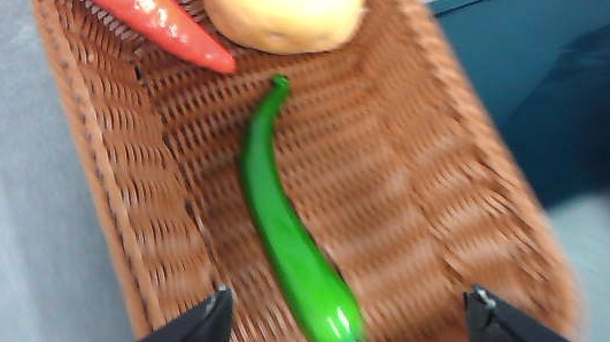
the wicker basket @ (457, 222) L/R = Right
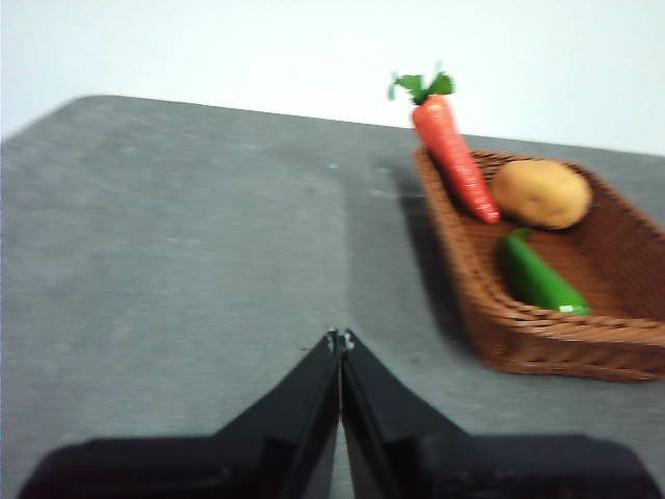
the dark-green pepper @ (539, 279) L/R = Right
